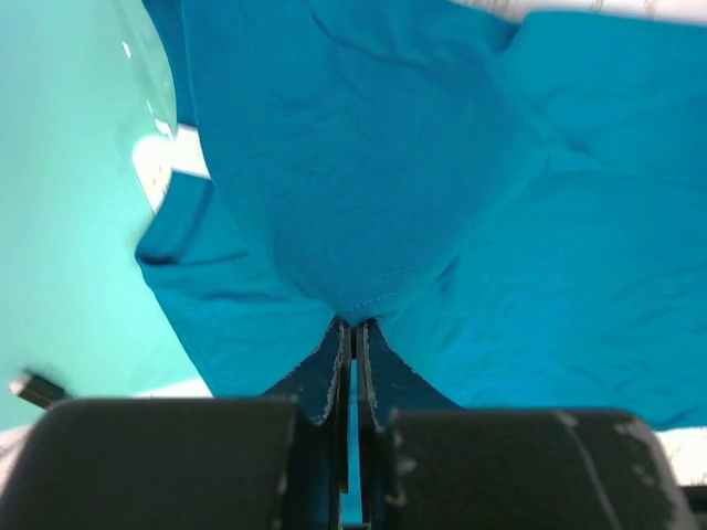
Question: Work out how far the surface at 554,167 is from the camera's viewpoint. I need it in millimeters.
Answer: 296 millimeters

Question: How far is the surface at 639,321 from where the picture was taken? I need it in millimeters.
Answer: 355 millimeters

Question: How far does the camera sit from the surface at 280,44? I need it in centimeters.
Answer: 24 centimeters

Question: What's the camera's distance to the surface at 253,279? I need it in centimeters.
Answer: 29 centimeters

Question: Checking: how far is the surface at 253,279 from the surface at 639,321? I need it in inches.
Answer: 12 inches

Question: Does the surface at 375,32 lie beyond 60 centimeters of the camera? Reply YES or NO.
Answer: NO

